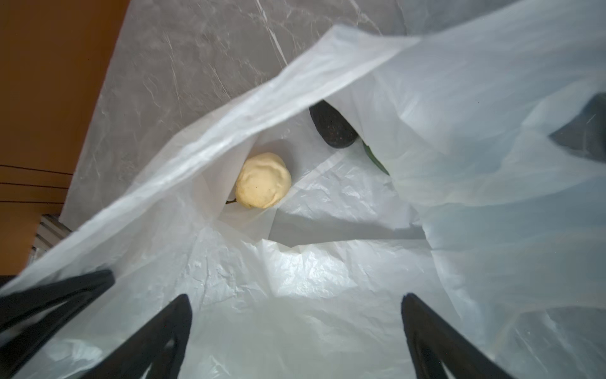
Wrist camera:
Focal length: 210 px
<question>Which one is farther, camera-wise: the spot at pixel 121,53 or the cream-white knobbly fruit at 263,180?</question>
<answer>spot at pixel 121,53</answer>
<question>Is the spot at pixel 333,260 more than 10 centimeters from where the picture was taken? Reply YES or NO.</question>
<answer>YES</answer>
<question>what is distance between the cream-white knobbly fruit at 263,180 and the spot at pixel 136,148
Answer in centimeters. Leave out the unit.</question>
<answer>33.6</answer>
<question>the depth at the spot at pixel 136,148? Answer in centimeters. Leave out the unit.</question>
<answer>44.6</answer>
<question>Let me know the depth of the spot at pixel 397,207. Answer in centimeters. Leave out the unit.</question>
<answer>27.3</answer>
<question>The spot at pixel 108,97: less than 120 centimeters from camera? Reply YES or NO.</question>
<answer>YES</answer>
